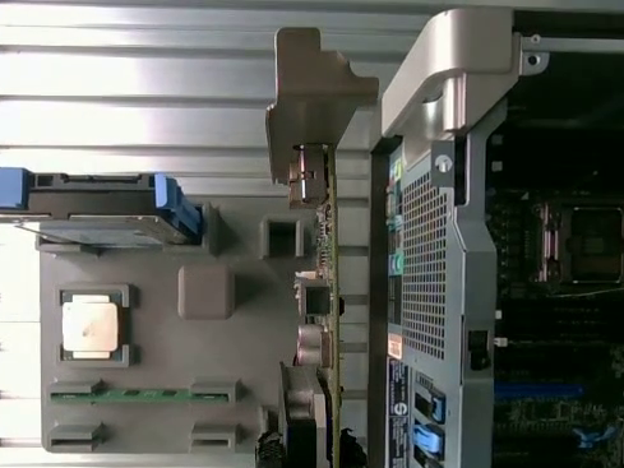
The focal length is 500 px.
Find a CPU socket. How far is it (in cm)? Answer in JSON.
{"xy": [594, 237], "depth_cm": 39.9}
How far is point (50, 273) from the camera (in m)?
0.401
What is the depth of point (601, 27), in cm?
24.8
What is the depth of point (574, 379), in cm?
40.6
